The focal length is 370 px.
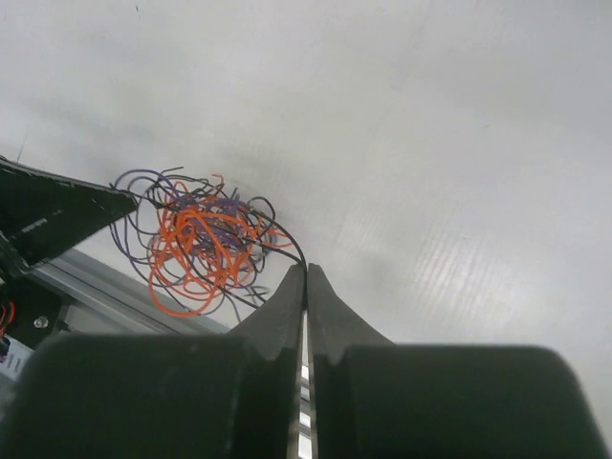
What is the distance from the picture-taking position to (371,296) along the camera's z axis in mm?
342

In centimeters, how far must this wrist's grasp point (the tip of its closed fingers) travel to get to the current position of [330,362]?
10.9

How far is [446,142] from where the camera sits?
1.117ft

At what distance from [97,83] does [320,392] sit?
1.580 feet

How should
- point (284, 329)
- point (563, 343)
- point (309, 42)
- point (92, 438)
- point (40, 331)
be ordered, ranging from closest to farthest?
point (92, 438) → point (284, 329) → point (563, 343) → point (309, 42) → point (40, 331)

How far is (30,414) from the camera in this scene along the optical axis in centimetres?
2.9

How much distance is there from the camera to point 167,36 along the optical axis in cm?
40.5

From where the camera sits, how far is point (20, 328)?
0.406 m

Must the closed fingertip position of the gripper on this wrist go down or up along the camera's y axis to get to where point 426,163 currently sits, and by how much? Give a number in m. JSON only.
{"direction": "up", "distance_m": 0.080}

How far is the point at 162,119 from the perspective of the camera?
1.309 ft

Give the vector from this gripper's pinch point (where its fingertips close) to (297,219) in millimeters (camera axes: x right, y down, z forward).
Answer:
(-10, -30, 212)

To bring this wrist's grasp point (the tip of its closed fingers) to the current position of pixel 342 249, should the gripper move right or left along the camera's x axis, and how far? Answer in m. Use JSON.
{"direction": "right", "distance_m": 0.033}

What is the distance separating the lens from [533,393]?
0.099ft

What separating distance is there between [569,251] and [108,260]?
1.467ft

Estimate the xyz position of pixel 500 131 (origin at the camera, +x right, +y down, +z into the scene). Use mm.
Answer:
(171, -90, 332)

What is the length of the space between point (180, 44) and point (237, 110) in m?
0.104

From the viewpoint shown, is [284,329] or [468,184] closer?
[284,329]

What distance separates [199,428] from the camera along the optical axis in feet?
0.094

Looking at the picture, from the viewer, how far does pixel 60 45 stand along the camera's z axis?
0.433 meters

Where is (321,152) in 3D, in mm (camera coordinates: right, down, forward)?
(12, -77, 362)

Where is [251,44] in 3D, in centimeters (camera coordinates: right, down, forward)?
(-6.1, -19.5, 38.5)

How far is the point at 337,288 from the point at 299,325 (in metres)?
0.265

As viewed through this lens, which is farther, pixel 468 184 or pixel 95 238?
pixel 95 238

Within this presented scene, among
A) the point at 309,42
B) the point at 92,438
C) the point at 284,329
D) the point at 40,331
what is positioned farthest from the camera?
the point at 40,331

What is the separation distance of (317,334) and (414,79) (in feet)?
1.080

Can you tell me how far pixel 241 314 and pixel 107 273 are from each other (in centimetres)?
16.0
